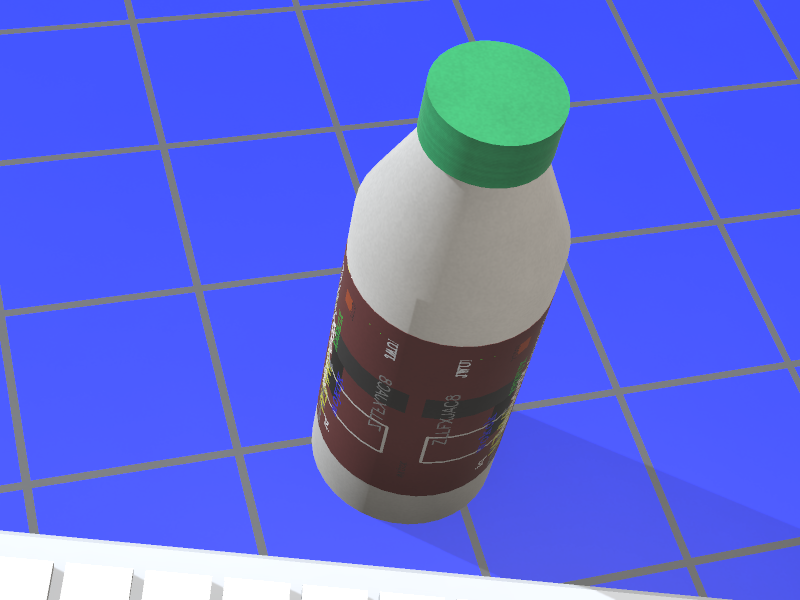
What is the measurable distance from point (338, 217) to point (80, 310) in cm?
8.4

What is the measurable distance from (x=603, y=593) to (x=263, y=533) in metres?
0.09

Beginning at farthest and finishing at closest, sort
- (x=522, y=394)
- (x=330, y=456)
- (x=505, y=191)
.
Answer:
1. (x=522, y=394)
2. (x=330, y=456)
3. (x=505, y=191)

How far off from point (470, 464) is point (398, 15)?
19.5 cm

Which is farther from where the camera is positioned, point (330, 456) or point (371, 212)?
point (330, 456)

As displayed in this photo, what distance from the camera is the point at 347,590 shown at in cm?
38.0

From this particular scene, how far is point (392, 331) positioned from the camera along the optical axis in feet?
1.15

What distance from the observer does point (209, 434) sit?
421 mm

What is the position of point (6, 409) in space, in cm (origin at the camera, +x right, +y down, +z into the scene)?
(-10.5, 2.9, 41.6)

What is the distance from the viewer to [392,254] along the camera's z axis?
0.34m

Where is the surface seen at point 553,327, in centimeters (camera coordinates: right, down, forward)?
(4.5, 0.8, 46.0)

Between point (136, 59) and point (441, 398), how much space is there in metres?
0.19

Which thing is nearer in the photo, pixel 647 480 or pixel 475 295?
pixel 475 295

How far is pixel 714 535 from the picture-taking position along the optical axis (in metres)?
0.42

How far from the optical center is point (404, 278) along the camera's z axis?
1.107 ft

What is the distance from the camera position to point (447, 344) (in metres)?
0.35

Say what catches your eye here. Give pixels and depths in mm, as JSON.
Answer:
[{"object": "bottle", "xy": [445, 288], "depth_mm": 335}]

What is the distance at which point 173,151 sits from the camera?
480 mm
